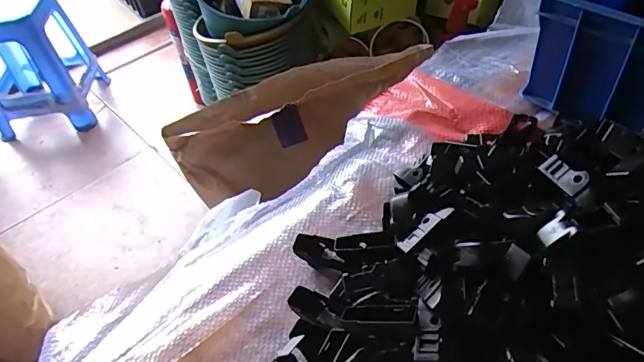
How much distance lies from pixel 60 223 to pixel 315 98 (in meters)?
1.063

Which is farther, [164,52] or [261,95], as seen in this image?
[164,52]

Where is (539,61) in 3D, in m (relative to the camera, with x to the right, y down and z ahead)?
(0.227, -0.124, 0.489)

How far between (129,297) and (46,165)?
151.9cm

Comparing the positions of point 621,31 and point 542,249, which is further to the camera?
point 621,31

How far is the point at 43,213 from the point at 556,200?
157.4 centimetres

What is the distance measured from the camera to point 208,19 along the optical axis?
1.189 m

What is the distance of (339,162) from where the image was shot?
49.8cm

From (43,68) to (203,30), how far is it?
2.945ft

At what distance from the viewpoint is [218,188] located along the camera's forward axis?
35.49 inches

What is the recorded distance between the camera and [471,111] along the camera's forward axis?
0.518 m

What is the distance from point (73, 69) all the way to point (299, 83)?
1.485m

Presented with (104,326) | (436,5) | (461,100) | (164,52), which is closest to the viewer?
(104,326)

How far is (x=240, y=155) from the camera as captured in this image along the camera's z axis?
2.881 ft

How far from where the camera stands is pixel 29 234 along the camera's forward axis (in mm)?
1429

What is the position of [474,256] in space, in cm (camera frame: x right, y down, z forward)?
(10.3, 5.1, 31.6)

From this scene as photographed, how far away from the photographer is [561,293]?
11.15 inches

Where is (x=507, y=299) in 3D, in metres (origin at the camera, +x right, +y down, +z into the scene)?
(0.117, 0.075, 0.295)

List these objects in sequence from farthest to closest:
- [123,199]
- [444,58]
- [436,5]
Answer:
1. [123,199]
2. [436,5]
3. [444,58]

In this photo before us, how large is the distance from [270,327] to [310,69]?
0.597 meters

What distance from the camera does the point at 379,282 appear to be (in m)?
0.338

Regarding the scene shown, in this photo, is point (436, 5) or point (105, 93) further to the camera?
point (105, 93)

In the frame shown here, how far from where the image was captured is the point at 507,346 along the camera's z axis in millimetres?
280
